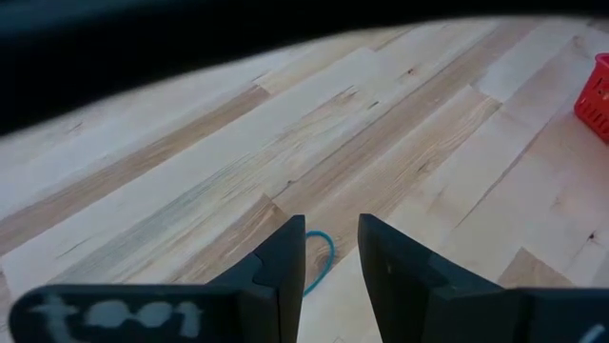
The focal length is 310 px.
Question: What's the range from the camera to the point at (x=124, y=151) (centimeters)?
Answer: I'd estimate 29.1 centimeters.

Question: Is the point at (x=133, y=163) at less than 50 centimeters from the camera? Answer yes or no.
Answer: yes

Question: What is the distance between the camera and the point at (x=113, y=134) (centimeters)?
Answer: Depth: 30.3 centimeters.

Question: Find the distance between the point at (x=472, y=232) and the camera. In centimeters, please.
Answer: The depth is 24.4 centimeters.

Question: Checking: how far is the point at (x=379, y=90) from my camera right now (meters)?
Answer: I'd say 0.344 meters.

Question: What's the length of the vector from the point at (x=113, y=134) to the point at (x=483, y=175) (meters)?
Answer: About 0.355 meters.

